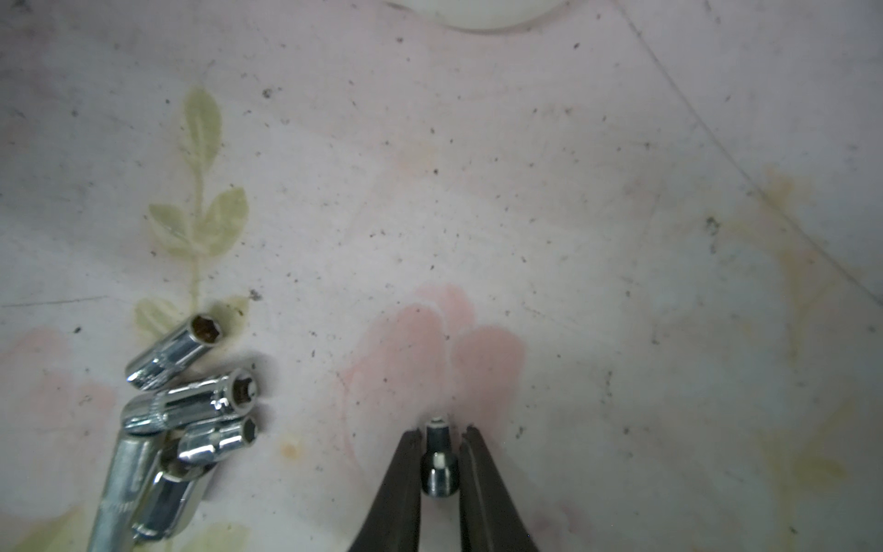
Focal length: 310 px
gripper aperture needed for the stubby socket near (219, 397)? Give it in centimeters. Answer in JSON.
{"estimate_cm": 1.1}
